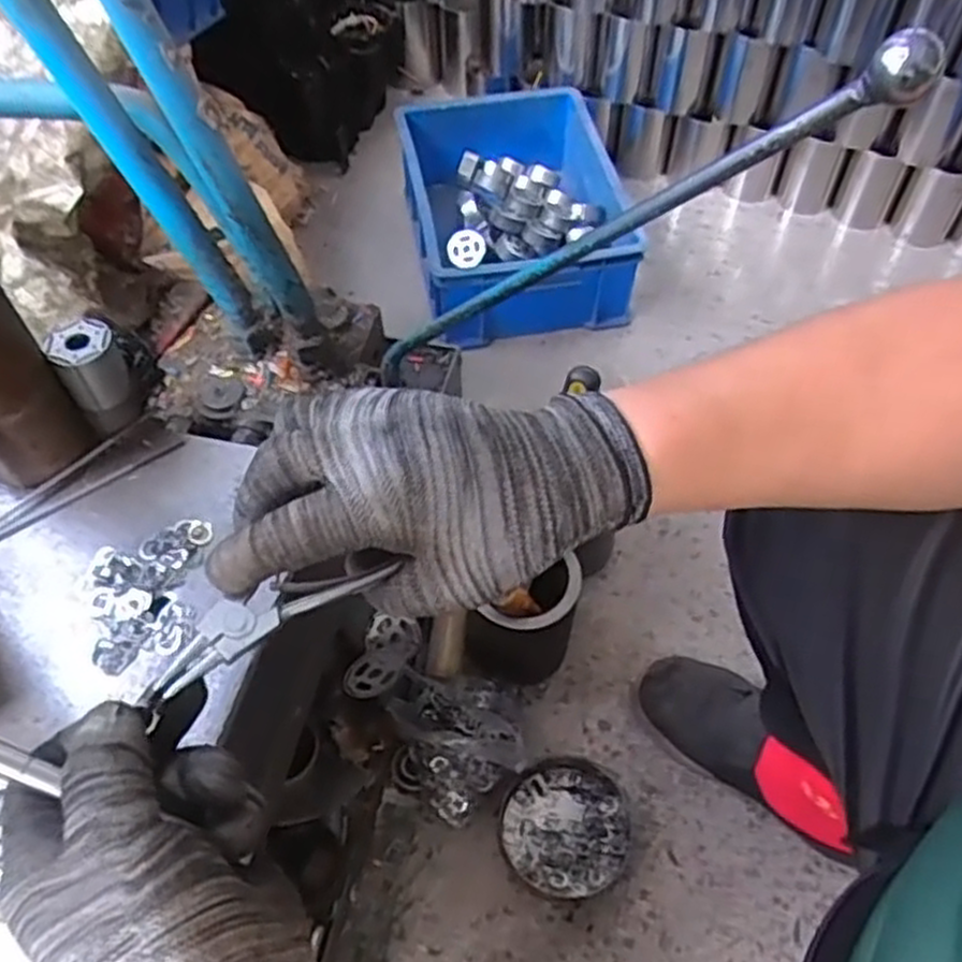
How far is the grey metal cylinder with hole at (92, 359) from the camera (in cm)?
51.1
